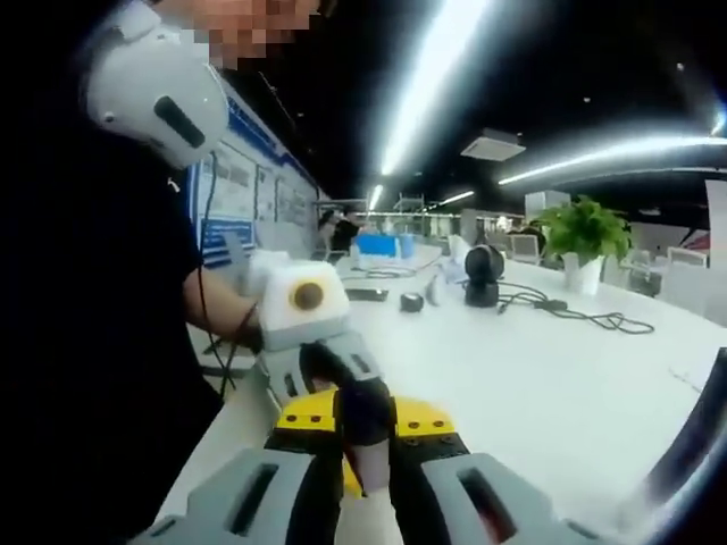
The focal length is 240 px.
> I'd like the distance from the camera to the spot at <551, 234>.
Roughly 60 cm from the viewpoint.
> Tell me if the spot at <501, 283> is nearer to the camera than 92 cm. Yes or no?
Yes.
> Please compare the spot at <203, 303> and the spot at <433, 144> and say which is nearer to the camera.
The spot at <203, 303> is in front.
